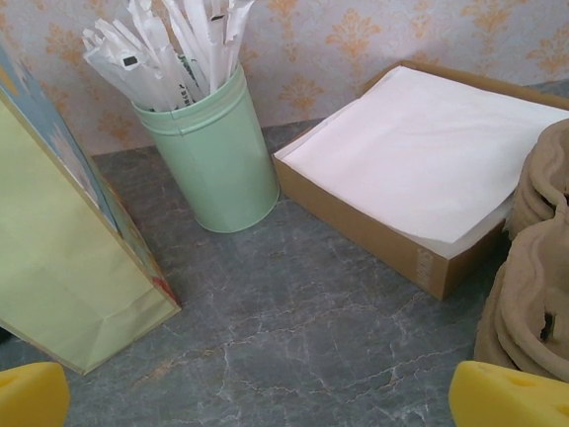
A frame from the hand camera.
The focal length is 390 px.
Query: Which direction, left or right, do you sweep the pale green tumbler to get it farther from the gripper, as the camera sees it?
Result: Left
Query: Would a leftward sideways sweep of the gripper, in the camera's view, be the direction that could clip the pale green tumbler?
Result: Yes
